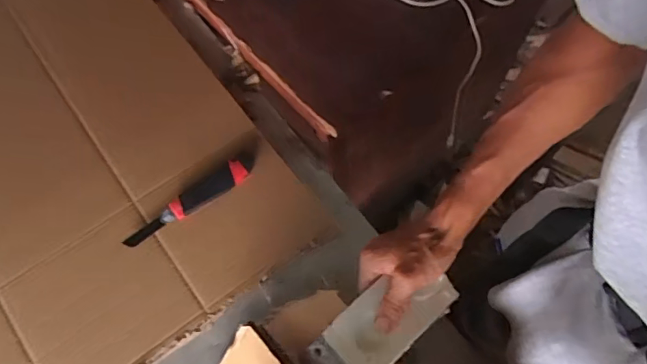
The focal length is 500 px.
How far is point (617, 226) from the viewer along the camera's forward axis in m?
0.355

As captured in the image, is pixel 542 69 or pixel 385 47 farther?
pixel 385 47

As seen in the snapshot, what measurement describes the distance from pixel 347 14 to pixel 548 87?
18.81 inches

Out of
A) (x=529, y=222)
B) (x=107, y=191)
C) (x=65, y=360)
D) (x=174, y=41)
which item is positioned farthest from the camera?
(x=174, y=41)

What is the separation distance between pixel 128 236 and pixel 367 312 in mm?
399

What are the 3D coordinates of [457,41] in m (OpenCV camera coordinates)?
(0.216, -0.227, 0.802)

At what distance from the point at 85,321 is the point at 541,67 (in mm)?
645

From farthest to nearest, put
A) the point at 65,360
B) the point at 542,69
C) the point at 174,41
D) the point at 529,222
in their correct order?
the point at 174,41 → the point at 65,360 → the point at 529,222 → the point at 542,69

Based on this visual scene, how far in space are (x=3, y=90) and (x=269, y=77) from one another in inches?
17.10

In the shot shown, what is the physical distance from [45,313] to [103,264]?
97 millimetres

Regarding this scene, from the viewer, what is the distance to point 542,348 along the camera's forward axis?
49.2 cm

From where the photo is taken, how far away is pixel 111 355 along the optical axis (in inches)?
26.54

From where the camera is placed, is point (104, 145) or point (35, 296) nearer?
point (35, 296)

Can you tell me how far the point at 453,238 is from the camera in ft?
1.505

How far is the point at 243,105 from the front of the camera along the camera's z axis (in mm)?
830

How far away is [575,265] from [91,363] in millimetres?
606

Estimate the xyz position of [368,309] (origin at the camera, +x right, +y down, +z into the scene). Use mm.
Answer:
(44, 124, 482)

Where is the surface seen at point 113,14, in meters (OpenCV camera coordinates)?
(-0.378, -0.303, 0.894)

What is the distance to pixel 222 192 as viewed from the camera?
74.6 centimetres

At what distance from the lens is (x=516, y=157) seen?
1.482ft

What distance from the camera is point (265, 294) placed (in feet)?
2.316

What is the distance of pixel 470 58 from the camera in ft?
2.756

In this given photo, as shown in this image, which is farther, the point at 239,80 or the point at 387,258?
the point at 239,80
